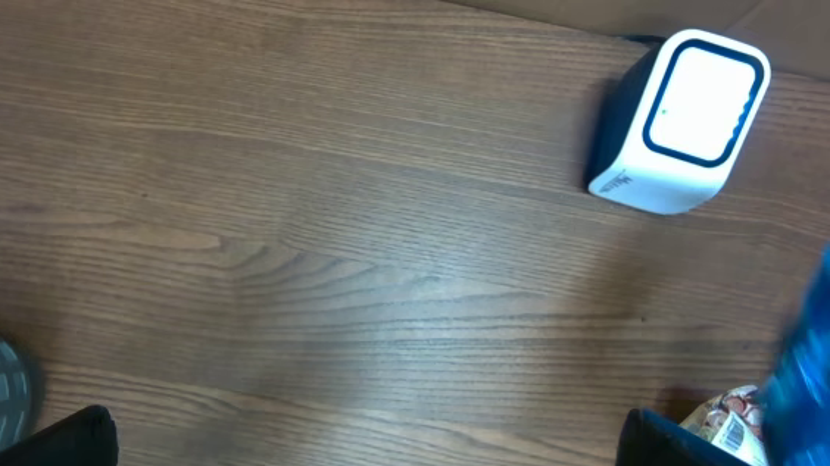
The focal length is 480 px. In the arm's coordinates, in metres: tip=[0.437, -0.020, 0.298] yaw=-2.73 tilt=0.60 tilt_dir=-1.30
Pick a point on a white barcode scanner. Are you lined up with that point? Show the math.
White barcode scanner: at (685, 103)
Spot straight below the gripper: (323, 357)
Error right in the picture ≈ 0.269 m
Error up in the picture ≈ 0.197 m
Picture right, in the arm's axes = (cos(yaw), sin(yaw)) = (cos(-2.73), sin(-2.73)) = (-0.916, -0.400)
Picture up, in the arm's axes = (-sin(yaw), cos(yaw)) = (0.400, -0.916)
Move = error right × picture right + error up × picture up = 0.269 × (-0.916, -0.400) + 0.197 × (0.400, -0.916) = (-0.168, -0.288) m
Goal = tip + move = (0.437, -0.020) + (-0.168, -0.288) = (0.269, -0.308) m
Distance to move = √((-0.168)² + (-0.288)²) = 0.333 m
Lined up (within 0.02 m)? 0.333 ≥ 0.02, so no
